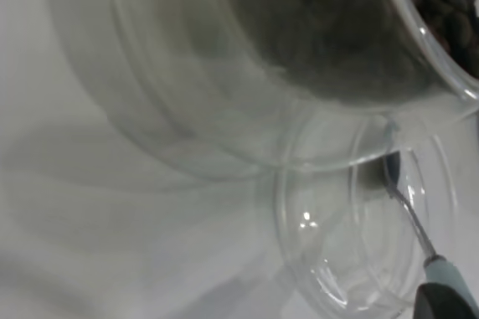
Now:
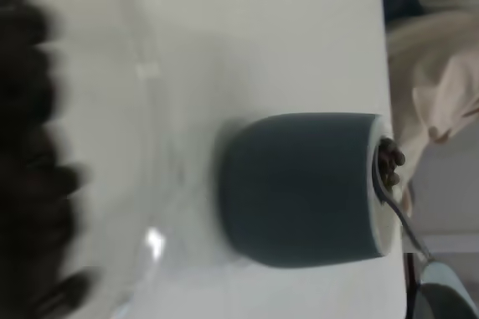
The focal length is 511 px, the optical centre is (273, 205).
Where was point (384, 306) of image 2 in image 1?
out of view
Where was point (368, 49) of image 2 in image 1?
out of view
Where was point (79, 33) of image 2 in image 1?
out of view
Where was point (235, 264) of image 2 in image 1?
out of view
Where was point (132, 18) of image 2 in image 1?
out of view
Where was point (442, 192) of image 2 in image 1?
out of view
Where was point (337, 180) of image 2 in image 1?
out of view
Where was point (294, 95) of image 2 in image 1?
out of view
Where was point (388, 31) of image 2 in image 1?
out of view
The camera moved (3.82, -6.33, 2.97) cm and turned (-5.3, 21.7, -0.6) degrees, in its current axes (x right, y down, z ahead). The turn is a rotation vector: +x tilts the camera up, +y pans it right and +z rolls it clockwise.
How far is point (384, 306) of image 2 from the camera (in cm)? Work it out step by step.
In image 1: out of view, so can't triangulate
Estimated depth ≈ 70.1 cm
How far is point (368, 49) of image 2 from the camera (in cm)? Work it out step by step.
In image 1: out of view, so can't triangulate
Estimated depth ≈ 66.8 cm
